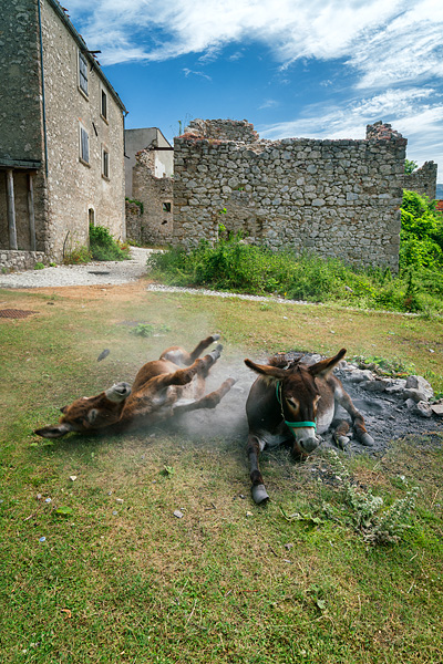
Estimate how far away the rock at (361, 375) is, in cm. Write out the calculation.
Endpoints: (346, 377), (374, 377)
Actual size ≈ 30.7 cm
Size in the image = 374 - 346 = 28 px
Focal length ≈ 390 px
Depth = focal length * actual size / size in the image = 390 * 30.7 / 28 = 427.6 cm
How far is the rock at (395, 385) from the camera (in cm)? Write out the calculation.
Endpoints: (386, 387), (405, 387)
Actual size ≈ 19.9 cm
Size in the image = 405 - 386 = 19 px
Depth = focal length * actual size / size in the image = 390 * 19.9 / 19 = 408.5 cm
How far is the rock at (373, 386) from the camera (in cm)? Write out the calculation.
Endpoints: (360, 385), (386, 386)
Actual size ≈ 28.5 cm
Size in the image = sqrt((386 - 360)^2 + (386 - 385)^2) = 26 px
Depth = focal length * actual size / size in the image = 390 * 28.5 / 26 = 427.5 cm
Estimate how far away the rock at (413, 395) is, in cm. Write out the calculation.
Endpoints: (402, 392), (428, 398)
Actual size ≈ 25.9 cm
Size in the image = sqrt((428 - 402)^2 + (398 - 392)^2) = 27 px
Depth = focal length * actual size / size in the image = 390 * 25.9 / 27 = 374.1 cm
